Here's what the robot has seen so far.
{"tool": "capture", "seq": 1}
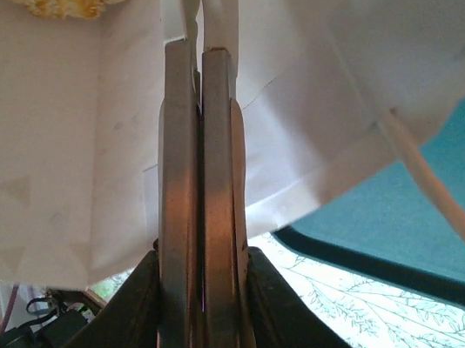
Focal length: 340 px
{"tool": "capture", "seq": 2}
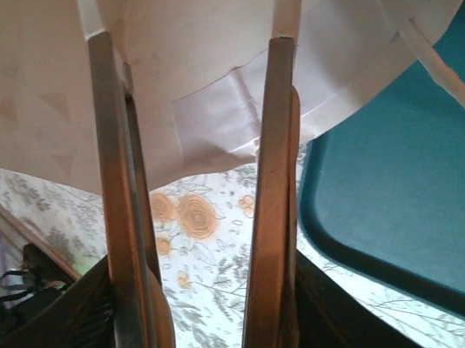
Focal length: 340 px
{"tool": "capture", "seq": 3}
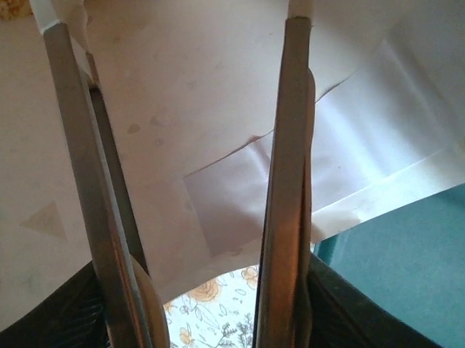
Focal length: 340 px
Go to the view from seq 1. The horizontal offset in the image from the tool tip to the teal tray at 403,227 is 4.7 inches right.
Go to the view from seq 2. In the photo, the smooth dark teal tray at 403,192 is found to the right of the gripper.
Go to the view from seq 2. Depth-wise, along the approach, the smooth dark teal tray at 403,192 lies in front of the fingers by 3.5 inches.
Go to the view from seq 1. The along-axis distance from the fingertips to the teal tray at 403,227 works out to 3.3 inches.
